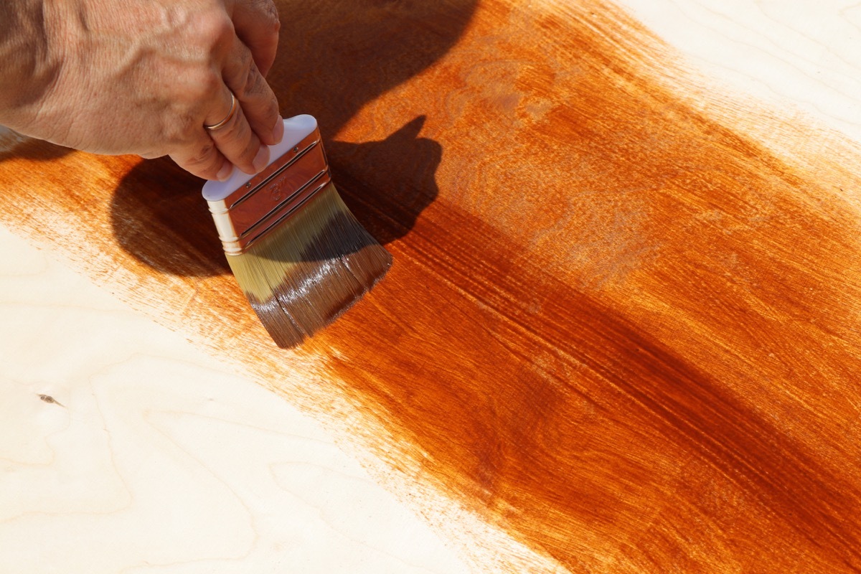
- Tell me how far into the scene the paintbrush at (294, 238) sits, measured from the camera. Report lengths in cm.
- Approx. 67.5 cm
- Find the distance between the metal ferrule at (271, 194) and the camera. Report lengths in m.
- Approx. 0.654 m
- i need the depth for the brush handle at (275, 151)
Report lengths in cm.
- Approx. 64.5 cm
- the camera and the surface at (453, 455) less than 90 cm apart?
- Yes
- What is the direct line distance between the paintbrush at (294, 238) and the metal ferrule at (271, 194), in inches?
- Approx. 1.3 in
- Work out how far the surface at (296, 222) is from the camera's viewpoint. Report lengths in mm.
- Approx. 675 mm
